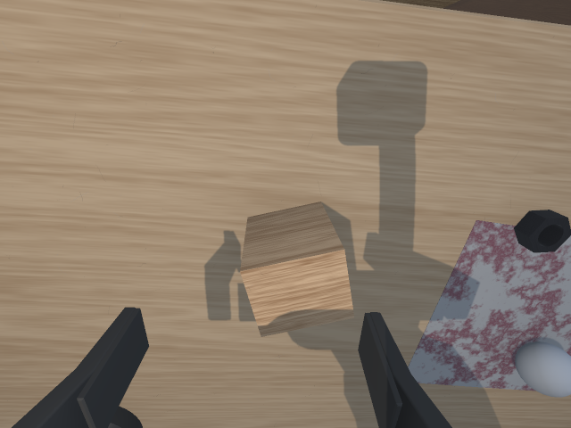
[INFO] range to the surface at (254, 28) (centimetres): 18.6
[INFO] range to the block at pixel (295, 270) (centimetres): 16.9
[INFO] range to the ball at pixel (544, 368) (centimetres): 27.9
